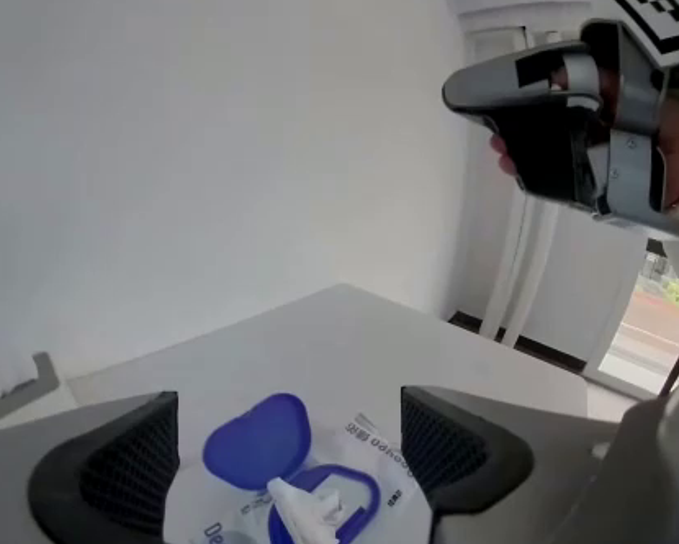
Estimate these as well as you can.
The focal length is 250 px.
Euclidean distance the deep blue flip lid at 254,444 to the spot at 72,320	0.32 m.
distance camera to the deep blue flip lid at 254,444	0.18 m.
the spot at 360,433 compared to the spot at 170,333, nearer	The spot at 360,433.
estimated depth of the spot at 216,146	0.33 m.
